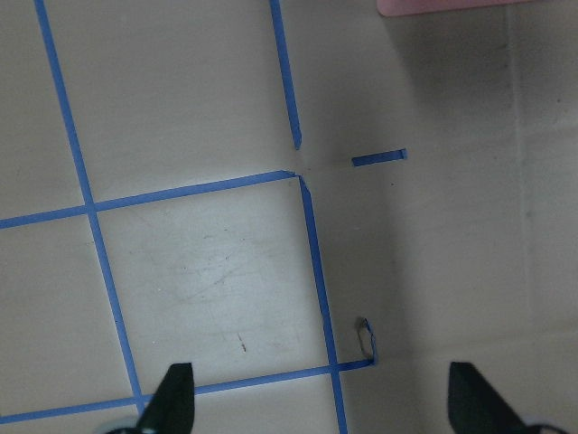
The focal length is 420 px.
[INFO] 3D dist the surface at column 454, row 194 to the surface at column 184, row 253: 31 cm
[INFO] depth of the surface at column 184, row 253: 48 cm
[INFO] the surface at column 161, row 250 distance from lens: 48 cm
